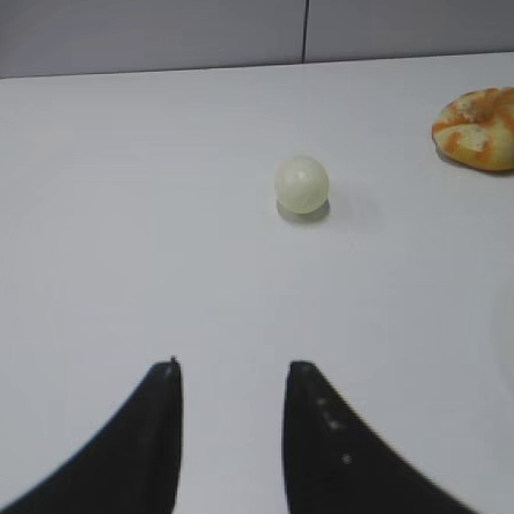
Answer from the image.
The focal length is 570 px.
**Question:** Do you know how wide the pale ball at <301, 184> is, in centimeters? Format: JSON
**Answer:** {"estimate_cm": 4.2}

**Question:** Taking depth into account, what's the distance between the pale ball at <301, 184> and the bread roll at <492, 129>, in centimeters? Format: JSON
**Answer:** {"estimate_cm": 17.3}

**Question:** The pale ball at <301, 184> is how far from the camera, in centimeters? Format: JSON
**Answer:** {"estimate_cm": 44.0}

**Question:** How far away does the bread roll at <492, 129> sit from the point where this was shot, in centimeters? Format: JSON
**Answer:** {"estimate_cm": 47.4}

